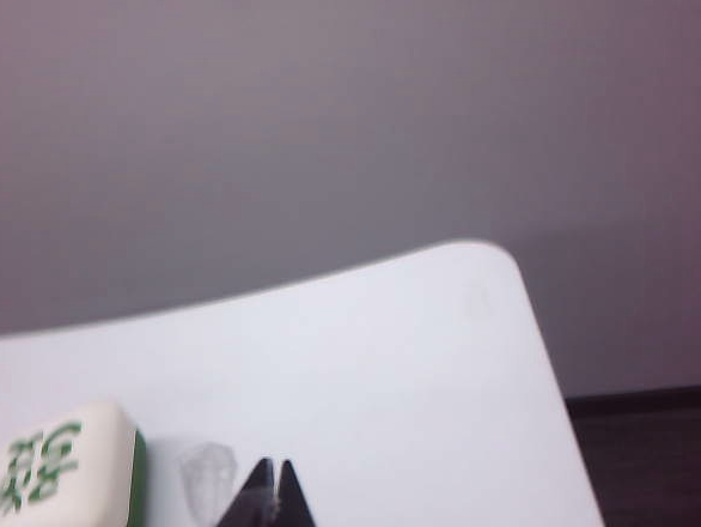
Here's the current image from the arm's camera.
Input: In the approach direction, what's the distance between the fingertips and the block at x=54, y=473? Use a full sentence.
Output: The approach-axis offset between the TCP and the block at x=54, y=473 is 13.8 cm.
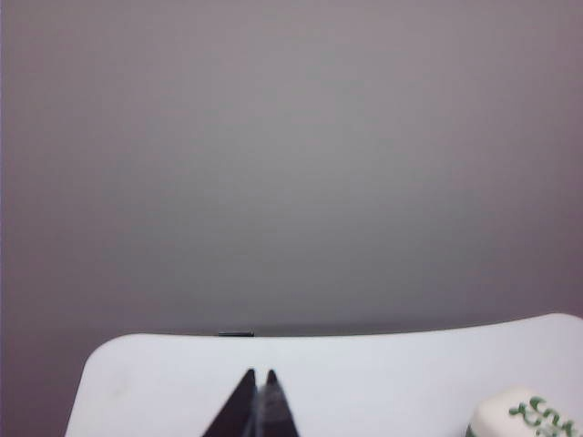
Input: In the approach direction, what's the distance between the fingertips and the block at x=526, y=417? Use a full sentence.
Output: The approach-axis offset between the TCP and the block at x=526, y=417 is 17.5 cm.
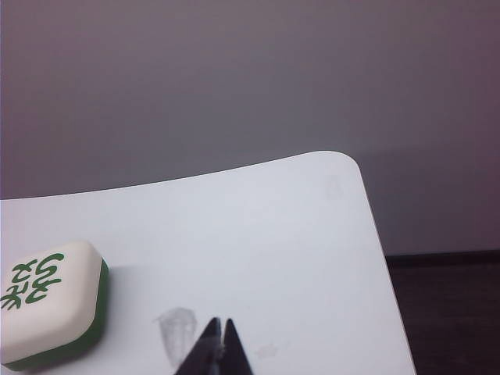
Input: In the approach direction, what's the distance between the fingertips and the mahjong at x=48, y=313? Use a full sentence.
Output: The approach-axis offset between the TCP and the mahjong at x=48, y=313 is 12.3 cm.
